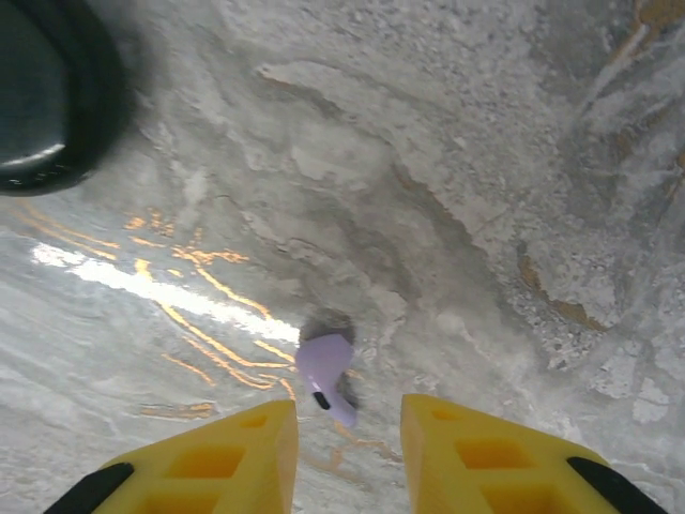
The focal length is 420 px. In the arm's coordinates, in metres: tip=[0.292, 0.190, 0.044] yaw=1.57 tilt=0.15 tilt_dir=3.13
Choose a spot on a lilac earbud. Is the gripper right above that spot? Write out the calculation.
Lilac earbud: pixel (322, 358)
Going straight down, the gripper lands at: (347, 351)
Offset right in the image ≈ -0.007 m
Offset up in the image ≈ -0.001 m
Image right, in the arm's axes = (cos(yaw), sin(yaw)) = (cos(1.57), sin(1.57)) = (0.001, 1.000)
Image up, in the arm's axes = (-sin(yaw), cos(yaw)) = (-1.000, 0.001)
Move = offset right × image right + offset up × image up = -0.007 × (0.001, 1.000) + (-0.001) × (-1.000, 0.001) = (0.001, -0.007) m
Goal = tip + move = (0.292, 0.190) + (0.001, -0.007) = (0.293, 0.183) m
Length of the move = √(0.001² + (-0.007)²) = 0.007 m
Lined up (within 0.02 m)? 0.007 < 0.02, so yes
